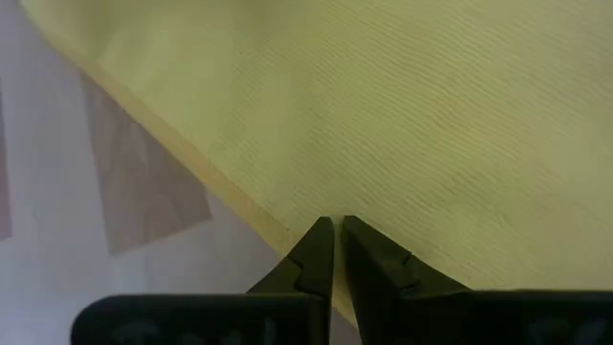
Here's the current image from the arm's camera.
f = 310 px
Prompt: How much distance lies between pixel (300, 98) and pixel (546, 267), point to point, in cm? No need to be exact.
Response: roughly 10 centimeters

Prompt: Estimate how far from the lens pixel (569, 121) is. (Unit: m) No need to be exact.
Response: Approximately 0.11 meters.

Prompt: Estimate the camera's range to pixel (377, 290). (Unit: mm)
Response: Estimated at 68 millimeters.

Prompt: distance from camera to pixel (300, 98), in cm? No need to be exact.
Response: Maybe 12 centimeters.

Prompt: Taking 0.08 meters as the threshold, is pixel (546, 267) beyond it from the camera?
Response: yes

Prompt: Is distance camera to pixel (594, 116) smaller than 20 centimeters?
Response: yes

